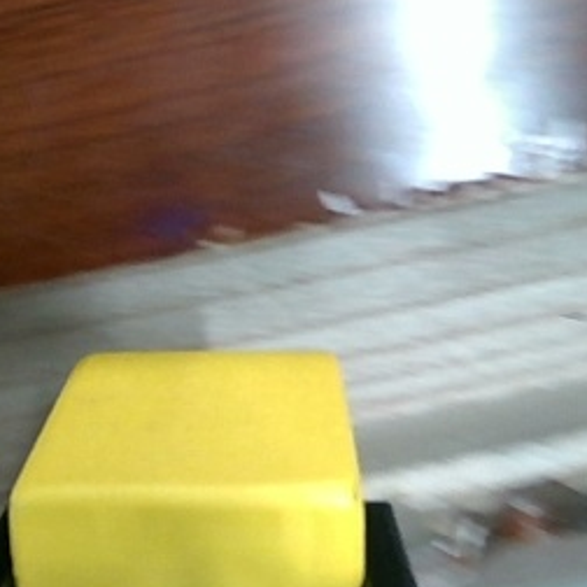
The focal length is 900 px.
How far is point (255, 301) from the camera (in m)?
0.249
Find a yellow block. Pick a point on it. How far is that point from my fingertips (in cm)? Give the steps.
Where the fingertips would meet: at (207, 550), depth ≈ 16.4 cm
Yellow block: at (185, 497), depth ≈ 12.5 cm
Forward = object depth - fingertip depth = 12.5 - 16.4 = -3.9 cm
Right of the fingertips ≈ -0.1 cm
Down from the fingertips ≈ -2.1 cm
Total distance = √(forward² + right² + down²) = √((-3.9)² + (-0.1)² + (-2.1)²) = 4.4 cm
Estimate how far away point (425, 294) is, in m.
0.252
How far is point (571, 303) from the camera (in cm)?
25.5
